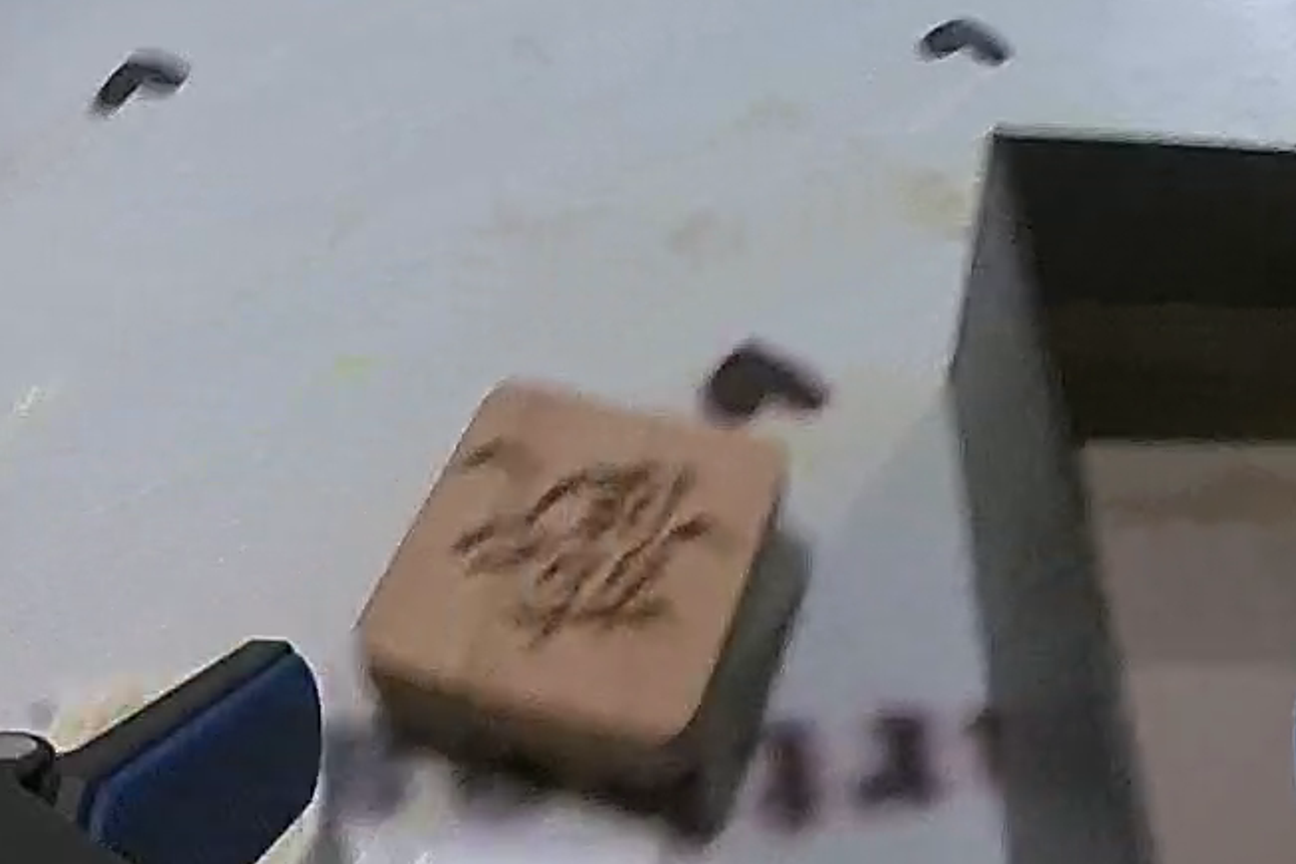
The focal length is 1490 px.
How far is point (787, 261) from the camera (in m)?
0.36
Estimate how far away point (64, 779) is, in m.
0.09
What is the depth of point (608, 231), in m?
0.37
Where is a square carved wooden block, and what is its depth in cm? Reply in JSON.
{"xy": [578, 584], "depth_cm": 25.6}
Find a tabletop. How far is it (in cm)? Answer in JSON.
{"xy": [216, 210], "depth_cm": 36.1}
